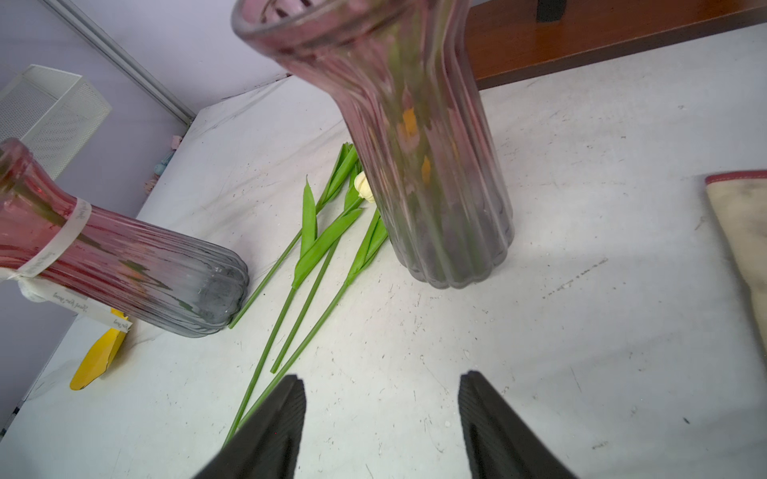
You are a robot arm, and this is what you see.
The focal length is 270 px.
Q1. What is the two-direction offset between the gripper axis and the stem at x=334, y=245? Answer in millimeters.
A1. The gripper should go 54 millimeters to the left and 62 millimeters down.

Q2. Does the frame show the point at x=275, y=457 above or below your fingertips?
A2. The point at x=275, y=457 appears below the fingertips in the frame.

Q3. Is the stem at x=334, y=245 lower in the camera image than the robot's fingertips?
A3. No.

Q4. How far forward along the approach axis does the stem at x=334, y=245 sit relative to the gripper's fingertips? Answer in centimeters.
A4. 21.1 centimeters ahead.

